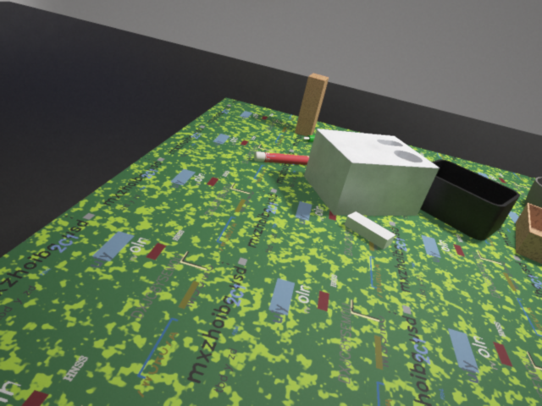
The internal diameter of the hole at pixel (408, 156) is 0.037 metres.
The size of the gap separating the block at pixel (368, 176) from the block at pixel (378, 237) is 0.012 metres.
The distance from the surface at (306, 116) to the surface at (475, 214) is 0.325 metres.
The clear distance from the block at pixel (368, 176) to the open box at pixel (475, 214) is 0.010 metres.
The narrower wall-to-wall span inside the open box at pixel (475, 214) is 0.083 metres.
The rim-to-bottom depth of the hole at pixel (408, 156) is 0.010 metres.
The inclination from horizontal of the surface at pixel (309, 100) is 90°.
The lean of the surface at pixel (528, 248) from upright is 0°.
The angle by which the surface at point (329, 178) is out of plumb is 0°.
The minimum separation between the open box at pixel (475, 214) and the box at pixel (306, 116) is 0.216 metres.
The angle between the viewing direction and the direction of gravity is 61°.
